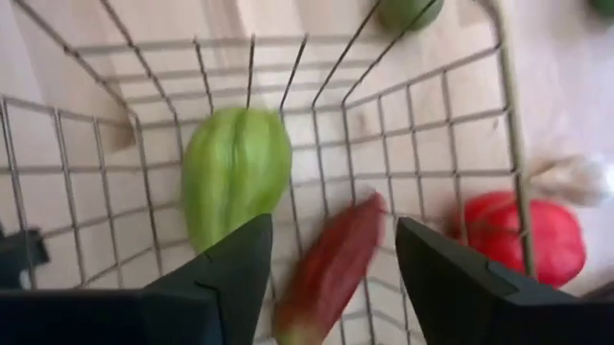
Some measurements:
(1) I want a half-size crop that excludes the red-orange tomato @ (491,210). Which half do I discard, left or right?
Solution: Right
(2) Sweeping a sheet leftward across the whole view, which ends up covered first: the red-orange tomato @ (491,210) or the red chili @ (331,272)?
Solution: The red-orange tomato
